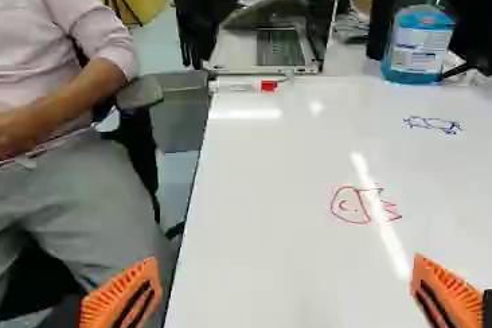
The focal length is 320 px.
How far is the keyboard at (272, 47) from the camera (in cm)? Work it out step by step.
Real span ≈ 10.0 cm
Opposite edges: (256, 48), (301, 46)
Span in pixels = √((301 − 256)² + (48 − 46)²) = 45 px
Depth = focal length × real span / span in pixels = 320 × 10.0 / 45 = 71.1 cm
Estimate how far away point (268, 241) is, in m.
0.30
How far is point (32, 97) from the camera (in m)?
0.59
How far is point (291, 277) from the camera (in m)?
0.27
